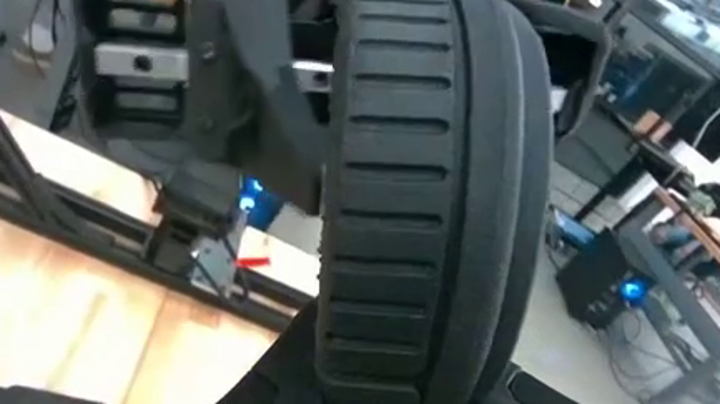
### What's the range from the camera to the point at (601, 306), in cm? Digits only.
346.2

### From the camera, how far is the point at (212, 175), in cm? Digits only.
59.8

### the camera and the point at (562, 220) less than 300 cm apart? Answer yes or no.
No

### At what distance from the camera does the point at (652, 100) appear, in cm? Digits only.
463.2

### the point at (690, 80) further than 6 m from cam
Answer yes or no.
No

